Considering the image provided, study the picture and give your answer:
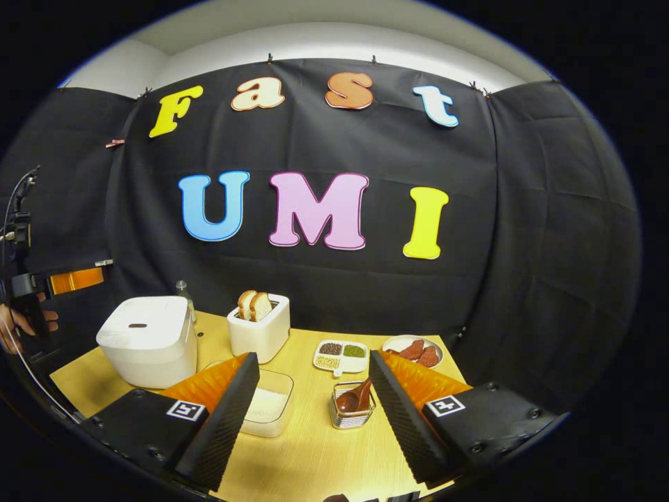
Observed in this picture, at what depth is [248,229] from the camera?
2.671ft

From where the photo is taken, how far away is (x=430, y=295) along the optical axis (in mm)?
859

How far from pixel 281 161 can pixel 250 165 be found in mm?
125

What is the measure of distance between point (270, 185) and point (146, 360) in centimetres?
75.6

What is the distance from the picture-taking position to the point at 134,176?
2.209 feet

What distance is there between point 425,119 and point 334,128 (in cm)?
41.1

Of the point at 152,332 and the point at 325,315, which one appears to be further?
the point at 325,315

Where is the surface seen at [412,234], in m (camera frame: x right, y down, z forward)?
(0.302, -0.072, 0.818)

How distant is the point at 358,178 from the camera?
30.74 inches

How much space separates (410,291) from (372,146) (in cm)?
66.1

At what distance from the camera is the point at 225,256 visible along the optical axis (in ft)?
2.715

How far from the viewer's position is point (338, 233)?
81.6 centimetres

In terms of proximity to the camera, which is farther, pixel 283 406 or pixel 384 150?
pixel 384 150

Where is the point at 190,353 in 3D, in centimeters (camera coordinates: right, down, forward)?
(-34.5, 28.5, 40.7)

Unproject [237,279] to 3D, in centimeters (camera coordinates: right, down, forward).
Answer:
(-39.6, 13.1, 84.5)

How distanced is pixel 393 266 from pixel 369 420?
615 millimetres

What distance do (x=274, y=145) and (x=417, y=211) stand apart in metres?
0.619

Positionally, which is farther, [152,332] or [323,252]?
[323,252]

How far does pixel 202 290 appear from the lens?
846mm

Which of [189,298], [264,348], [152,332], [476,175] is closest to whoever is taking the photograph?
[152,332]

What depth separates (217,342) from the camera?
0.614 m

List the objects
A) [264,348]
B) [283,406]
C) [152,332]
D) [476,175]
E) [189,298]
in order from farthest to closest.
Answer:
[476,175], [189,298], [264,348], [283,406], [152,332]

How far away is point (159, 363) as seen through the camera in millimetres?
300
